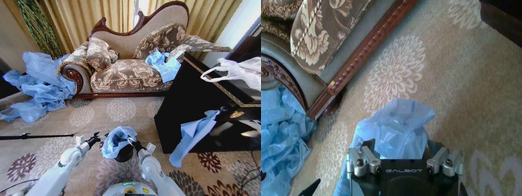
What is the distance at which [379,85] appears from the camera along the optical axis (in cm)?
82.0

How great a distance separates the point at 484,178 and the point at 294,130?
1258mm

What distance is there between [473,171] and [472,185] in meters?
0.03

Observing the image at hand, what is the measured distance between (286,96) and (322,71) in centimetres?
55.8

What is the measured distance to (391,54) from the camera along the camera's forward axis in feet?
2.88

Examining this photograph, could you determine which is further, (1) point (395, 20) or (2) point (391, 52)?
(2) point (391, 52)

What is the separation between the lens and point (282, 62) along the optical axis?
76.9 centimetres

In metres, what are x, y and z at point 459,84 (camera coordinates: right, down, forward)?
(0.255, -0.044, 0.506)

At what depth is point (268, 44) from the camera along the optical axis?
2.348 ft

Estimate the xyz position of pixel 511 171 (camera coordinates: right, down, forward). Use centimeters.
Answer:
(30.1, 13.7, 33.6)

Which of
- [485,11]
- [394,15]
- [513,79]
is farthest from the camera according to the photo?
[394,15]

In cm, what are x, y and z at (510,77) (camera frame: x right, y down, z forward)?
(36.8, -5.3, 41.2)

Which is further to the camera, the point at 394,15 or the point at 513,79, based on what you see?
the point at 394,15

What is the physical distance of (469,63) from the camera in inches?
20.20

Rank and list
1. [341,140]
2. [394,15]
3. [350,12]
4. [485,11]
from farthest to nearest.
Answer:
[341,140] → [394,15] → [350,12] → [485,11]

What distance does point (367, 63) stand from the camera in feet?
3.37

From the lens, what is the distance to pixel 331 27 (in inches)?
26.33

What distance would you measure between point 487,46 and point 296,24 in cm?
88.4

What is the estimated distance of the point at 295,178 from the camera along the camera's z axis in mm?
1050

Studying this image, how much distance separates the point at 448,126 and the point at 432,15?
519mm

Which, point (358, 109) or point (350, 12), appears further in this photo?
point (358, 109)

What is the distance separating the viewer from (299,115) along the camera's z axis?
1.11 m

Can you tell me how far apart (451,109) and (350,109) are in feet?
2.24
